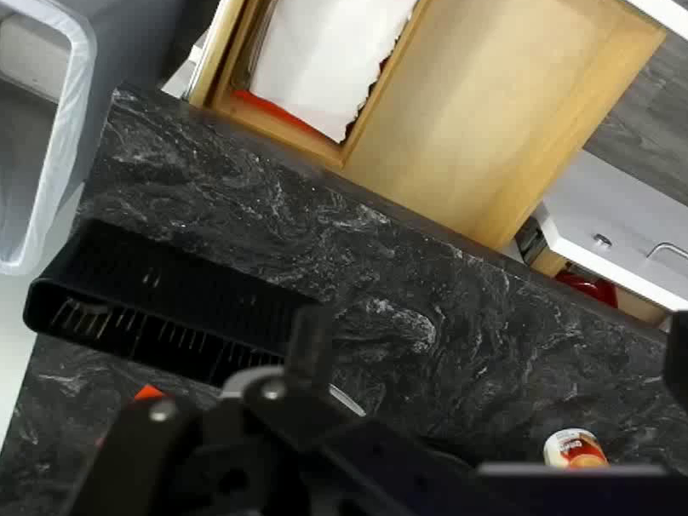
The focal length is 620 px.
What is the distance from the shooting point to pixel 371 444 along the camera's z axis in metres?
0.092

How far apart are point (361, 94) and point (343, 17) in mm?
79

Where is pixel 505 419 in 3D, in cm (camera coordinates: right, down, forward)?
(20.2, 20.2, 76.7)

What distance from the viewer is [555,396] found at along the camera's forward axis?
74.3 centimetres

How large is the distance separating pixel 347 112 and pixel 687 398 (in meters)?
0.587

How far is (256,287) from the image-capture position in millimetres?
651

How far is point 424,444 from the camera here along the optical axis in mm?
794

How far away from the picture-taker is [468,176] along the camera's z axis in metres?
0.754

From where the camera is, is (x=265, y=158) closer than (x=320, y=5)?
Yes

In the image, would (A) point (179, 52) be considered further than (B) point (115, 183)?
Yes

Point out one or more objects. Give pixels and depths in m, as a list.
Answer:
- open drawer (499, 71): 0.683 m
- black holder (192, 283): 0.615 m
- counter (277, 191): 0.608 m

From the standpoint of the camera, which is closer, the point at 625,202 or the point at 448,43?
the point at 448,43

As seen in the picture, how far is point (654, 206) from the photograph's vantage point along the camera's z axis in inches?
55.30

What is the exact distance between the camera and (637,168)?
58.76 inches

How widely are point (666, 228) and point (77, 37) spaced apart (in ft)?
3.873

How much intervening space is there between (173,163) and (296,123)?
165mm

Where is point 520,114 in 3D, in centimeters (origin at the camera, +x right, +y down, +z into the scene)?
(20.3, -16.5, 70.8)

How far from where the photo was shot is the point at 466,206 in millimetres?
778
